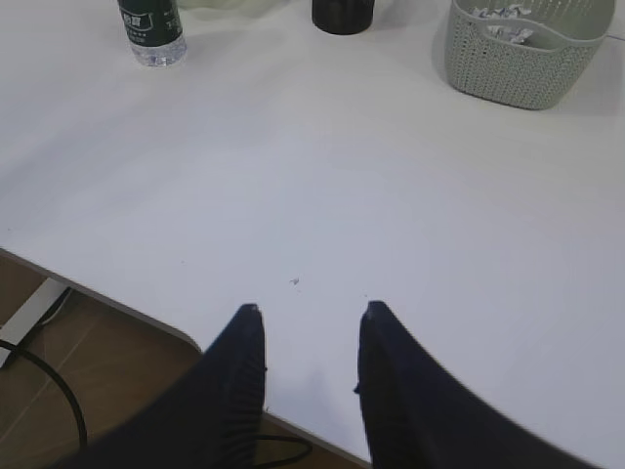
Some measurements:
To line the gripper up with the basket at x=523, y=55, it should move 21.3 cm to the right and 2.2 cm up.
